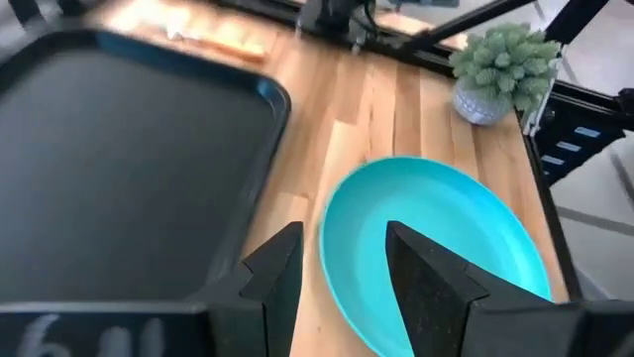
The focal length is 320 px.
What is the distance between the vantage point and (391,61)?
1.963ft

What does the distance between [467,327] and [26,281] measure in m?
0.358

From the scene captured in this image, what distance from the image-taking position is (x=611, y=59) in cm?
259.2

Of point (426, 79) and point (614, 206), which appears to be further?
point (614, 206)

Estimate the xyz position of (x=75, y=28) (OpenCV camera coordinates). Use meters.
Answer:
(-0.337, -0.212, 0.439)

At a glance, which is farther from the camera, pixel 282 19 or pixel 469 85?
pixel 282 19

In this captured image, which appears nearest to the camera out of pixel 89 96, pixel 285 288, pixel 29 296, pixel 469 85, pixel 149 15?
pixel 285 288

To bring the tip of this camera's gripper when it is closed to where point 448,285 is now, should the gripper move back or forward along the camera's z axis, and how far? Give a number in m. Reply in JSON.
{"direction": "back", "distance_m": 0.043}

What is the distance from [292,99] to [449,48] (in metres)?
0.359

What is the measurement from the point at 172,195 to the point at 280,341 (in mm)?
315

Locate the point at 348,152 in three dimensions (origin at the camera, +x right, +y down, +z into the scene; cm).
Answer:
(4.0, -4.0, 44.2)

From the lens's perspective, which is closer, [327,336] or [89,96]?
[327,336]

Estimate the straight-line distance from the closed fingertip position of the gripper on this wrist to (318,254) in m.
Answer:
0.244

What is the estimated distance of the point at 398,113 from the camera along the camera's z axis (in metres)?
0.514

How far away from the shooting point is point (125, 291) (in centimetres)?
28.6

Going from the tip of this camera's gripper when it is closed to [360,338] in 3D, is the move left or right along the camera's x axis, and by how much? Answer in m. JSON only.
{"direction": "right", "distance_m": 0.029}

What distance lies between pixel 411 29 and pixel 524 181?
39.3 centimetres

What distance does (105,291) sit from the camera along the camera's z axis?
0.282 meters

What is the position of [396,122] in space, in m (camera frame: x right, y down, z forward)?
(0.121, -0.092, 0.500)

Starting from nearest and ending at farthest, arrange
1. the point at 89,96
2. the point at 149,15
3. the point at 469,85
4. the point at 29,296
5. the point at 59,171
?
the point at 29,296 → the point at 59,171 → the point at 89,96 → the point at 469,85 → the point at 149,15

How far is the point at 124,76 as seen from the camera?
432 mm

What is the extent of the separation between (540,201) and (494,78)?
190 millimetres

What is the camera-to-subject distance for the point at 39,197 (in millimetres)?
312

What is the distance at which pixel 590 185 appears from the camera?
6.255 feet

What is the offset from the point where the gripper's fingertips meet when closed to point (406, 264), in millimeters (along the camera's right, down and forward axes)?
(14, 4, -22)

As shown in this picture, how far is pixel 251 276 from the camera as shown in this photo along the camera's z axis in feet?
0.219

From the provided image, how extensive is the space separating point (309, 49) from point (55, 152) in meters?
0.403
